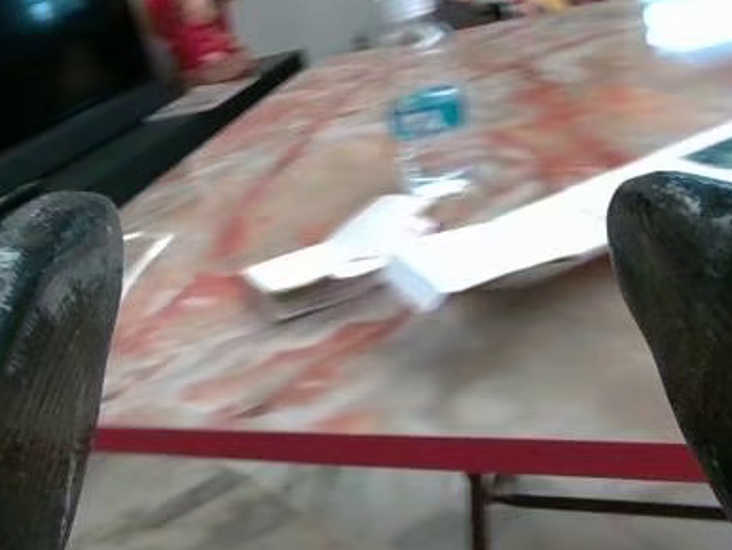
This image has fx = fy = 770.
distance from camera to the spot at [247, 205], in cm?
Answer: 62.2
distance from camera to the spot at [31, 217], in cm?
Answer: 7.7
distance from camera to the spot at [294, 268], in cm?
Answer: 46.1
